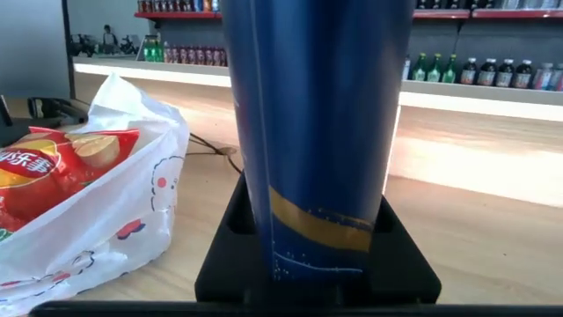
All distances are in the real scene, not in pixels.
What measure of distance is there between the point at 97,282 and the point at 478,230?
0.465 m

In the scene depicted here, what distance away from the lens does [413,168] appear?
1.716 feet

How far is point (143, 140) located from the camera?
1.174 ft

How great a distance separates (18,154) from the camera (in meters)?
0.302

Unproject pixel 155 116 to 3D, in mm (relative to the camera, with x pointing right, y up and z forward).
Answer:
(-152, 53, 350)

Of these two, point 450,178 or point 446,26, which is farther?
point 446,26

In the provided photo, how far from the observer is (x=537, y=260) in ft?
1.134

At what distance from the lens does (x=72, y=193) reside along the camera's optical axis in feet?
1.073

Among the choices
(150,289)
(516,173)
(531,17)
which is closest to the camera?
(150,289)

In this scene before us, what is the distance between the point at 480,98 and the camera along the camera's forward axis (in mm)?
374

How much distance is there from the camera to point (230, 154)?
24.38 inches

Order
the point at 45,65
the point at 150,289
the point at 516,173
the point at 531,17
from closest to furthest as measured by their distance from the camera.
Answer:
the point at 150,289, the point at 516,173, the point at 45,65, the point at 531,17

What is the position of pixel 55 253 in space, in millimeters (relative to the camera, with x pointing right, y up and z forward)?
(-191, -80, 245)

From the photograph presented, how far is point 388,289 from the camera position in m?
0.064

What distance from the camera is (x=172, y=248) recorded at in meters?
0.349

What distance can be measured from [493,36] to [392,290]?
201.3 centimetres

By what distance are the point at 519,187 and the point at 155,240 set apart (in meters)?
0.548

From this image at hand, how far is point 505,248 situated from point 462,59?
66.20 inches

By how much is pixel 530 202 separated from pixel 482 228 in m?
0.143

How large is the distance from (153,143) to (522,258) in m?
0.465

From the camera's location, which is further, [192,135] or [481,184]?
[192,135]

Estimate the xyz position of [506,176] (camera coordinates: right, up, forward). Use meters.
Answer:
(0.369, -0.027, 0.464)

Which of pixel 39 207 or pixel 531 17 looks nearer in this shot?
pixel 39 207
